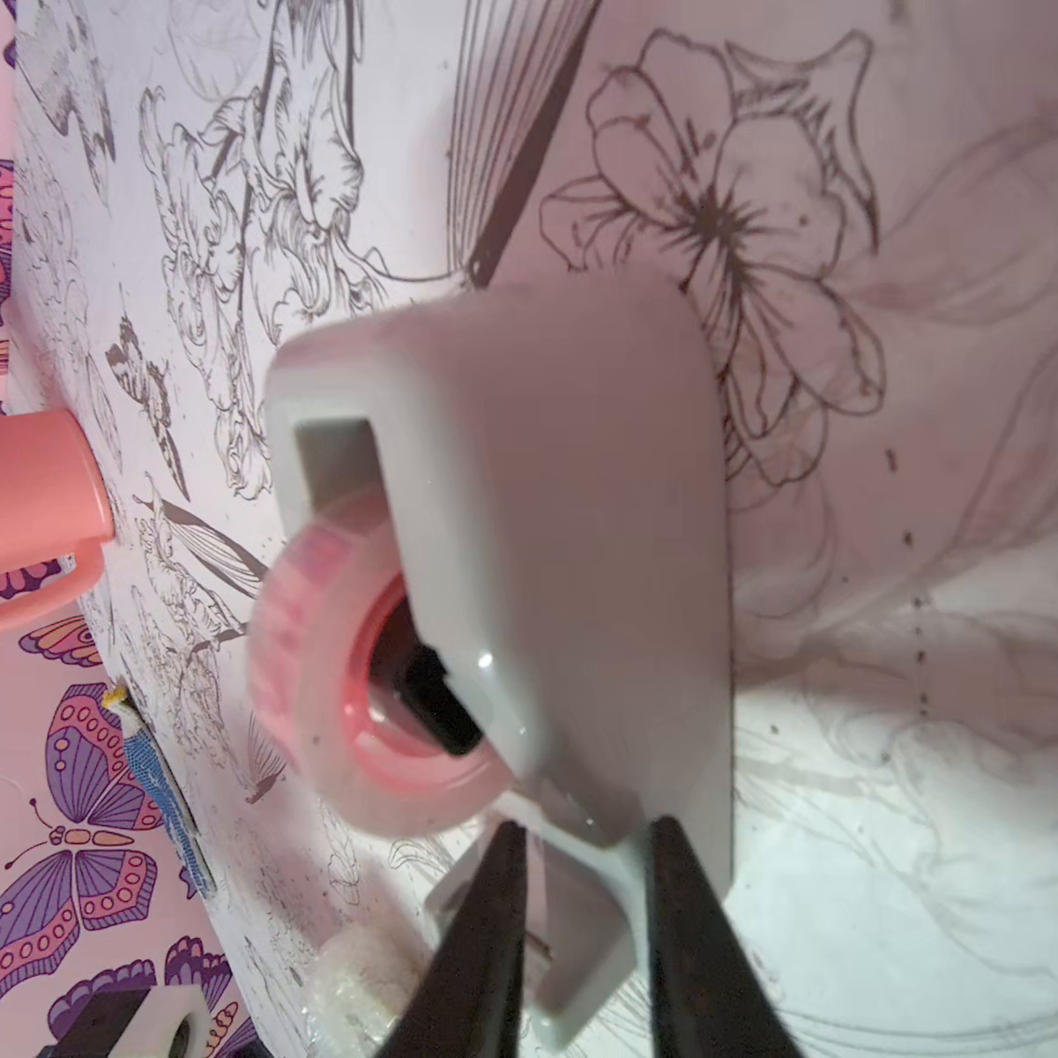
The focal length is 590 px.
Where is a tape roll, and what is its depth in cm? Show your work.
Position in the image: (359, 751)
Edge pixels: (291, 540), (423, 833)
Size in the image = √((423 − 291)² + (833 − 540)²) = 321 px
True size ≈ 4.3 cm
Distance = focal length × true size / size in the image = 590 × 4.3 / 321 = 7.9 cm
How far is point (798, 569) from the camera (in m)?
0.094
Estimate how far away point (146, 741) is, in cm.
58.0
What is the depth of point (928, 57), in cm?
6.7
